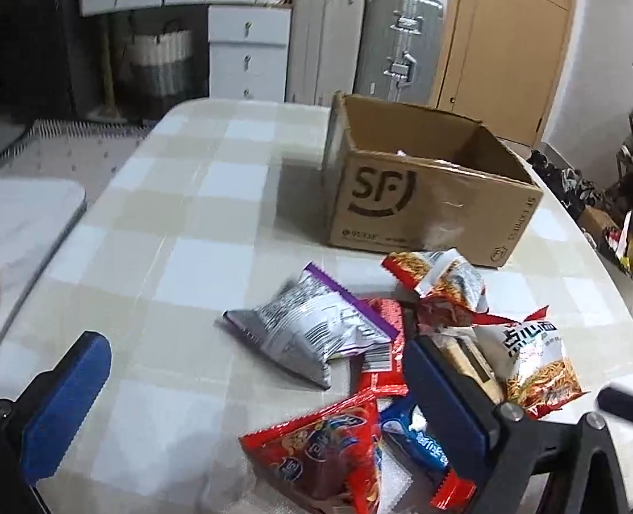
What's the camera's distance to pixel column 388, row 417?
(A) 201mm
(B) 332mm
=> A
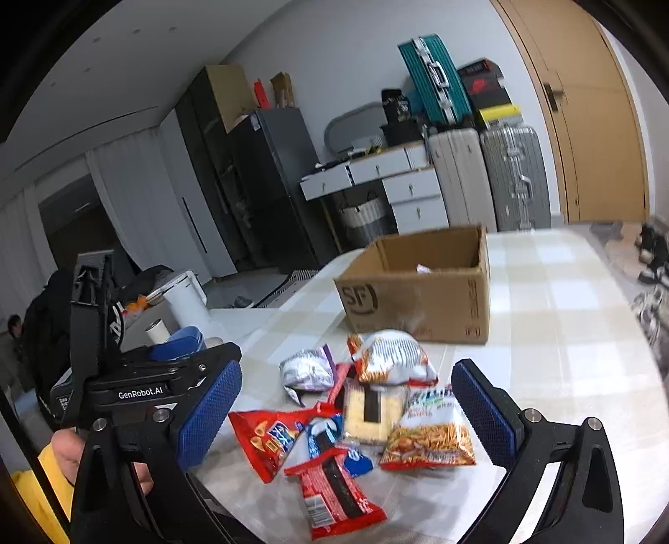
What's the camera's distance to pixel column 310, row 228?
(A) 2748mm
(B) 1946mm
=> B
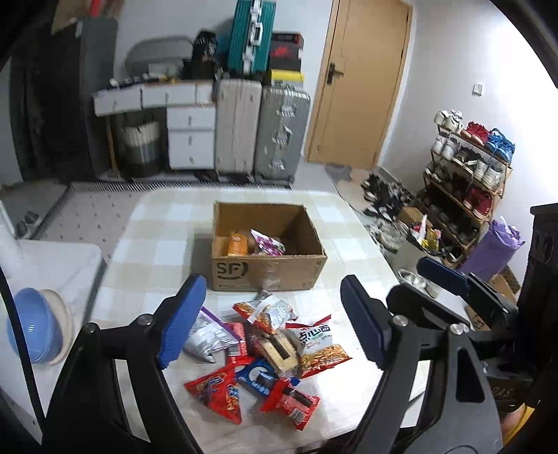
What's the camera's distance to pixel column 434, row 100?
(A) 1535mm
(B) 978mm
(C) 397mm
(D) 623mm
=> A
